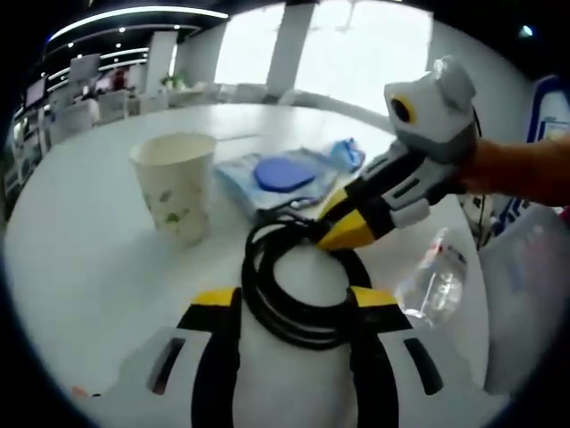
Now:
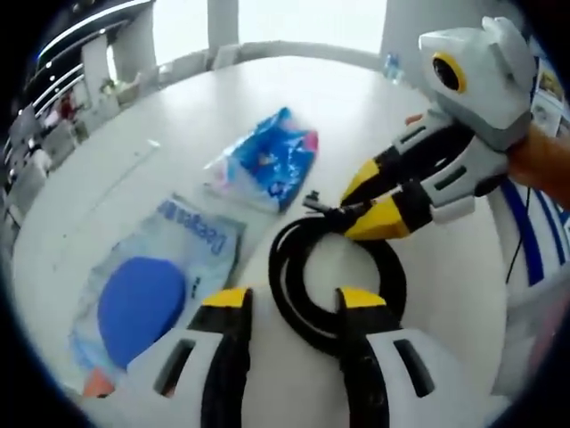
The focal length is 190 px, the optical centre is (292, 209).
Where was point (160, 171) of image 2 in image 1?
[280, 143]
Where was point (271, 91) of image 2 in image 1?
[332, 132]
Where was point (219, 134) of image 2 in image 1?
[310, 141]
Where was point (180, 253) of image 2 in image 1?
[312, 165]
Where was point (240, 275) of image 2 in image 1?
[339, 180]
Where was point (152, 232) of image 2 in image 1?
[294, 156]
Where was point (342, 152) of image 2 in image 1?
hidden
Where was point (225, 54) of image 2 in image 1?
[289, 97]
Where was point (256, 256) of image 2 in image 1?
[344, 178]
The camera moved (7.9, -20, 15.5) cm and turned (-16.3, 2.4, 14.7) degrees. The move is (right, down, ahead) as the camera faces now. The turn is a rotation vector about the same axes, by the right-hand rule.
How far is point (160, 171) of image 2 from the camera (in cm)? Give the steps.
Match in image 1: (280, 143)
Lens distortion: too large to triangulate
Depth ≈ 20.5 cm
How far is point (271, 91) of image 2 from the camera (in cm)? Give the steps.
Match in image 1: (332, 132)
Lens distortion: too large to triangulate
Depth ≈ 42.1 cm
